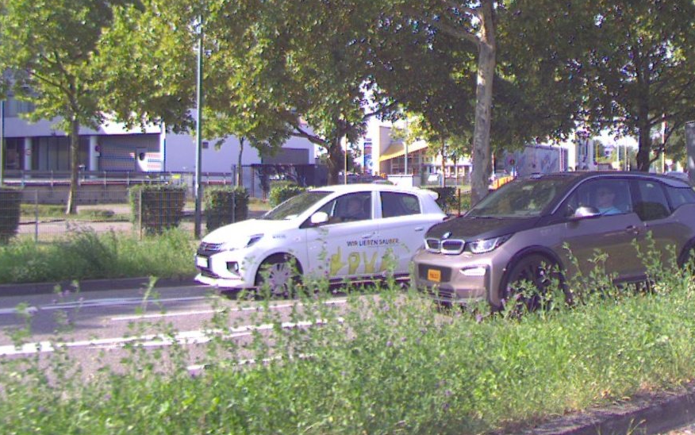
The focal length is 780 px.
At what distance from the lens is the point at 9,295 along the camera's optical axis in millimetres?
10502

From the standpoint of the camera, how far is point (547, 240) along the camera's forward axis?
8106 mm

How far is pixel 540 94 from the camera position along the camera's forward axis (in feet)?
100

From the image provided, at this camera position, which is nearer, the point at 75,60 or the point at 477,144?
the point at 477,144

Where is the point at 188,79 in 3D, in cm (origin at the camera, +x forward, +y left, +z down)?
(2554, 514, -431)

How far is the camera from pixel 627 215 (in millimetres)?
8643

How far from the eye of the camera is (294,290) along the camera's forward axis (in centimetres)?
1051

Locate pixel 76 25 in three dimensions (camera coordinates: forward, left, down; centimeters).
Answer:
(2966, 1014, -695)

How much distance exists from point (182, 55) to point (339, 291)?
15183mm

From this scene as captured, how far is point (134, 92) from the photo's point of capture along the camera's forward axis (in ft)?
84.3

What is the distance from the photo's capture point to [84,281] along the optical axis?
38.4 ft

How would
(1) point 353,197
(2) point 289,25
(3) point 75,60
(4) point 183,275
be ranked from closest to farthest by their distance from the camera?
(1) point 353,197 < (4) point 183,275 < (2) point 289,25 < (3) point 75,60

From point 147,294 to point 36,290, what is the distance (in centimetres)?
177

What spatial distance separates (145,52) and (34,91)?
36.6 ft

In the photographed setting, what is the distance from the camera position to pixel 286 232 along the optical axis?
10.4 meters

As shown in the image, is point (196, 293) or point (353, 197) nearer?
point (196, 293)

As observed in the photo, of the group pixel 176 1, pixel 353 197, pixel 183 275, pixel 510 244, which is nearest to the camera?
pixel 510 244

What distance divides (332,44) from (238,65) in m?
5.69

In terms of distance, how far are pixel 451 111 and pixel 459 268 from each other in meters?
16.8

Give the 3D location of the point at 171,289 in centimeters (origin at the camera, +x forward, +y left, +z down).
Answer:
(1111, 242, 94)

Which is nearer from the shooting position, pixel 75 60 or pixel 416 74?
pixel 416 74

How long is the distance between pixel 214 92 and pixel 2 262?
18.8m

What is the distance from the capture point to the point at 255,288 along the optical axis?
10804mm
